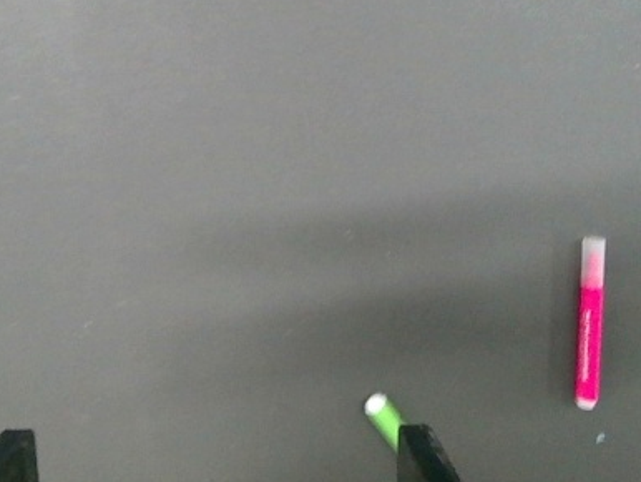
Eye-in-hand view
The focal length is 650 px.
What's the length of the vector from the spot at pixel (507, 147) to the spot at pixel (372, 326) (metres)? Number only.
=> 0.16
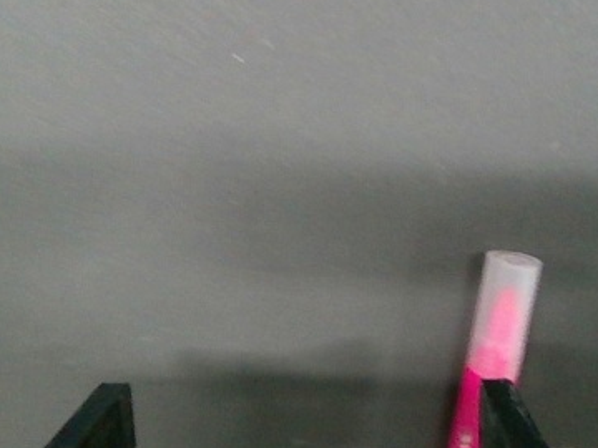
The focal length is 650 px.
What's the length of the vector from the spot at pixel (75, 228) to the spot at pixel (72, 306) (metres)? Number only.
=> 0.02
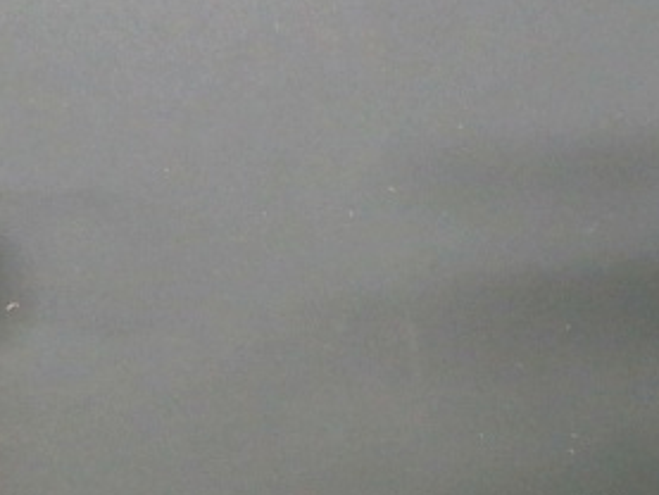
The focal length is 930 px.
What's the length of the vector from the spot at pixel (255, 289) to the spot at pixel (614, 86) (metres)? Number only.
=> 0.24
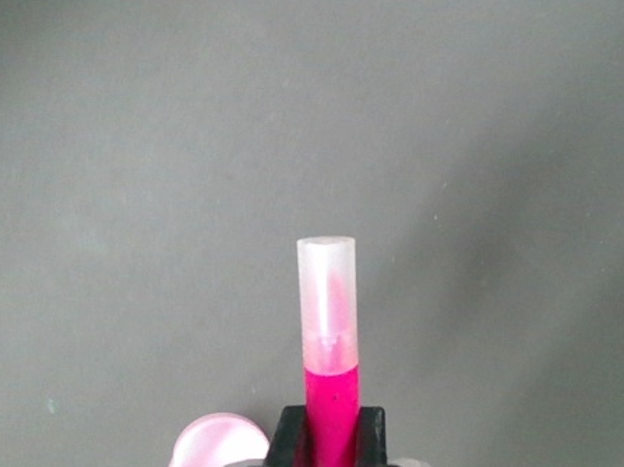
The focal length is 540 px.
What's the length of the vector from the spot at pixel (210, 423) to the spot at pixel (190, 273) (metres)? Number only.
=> 0.12
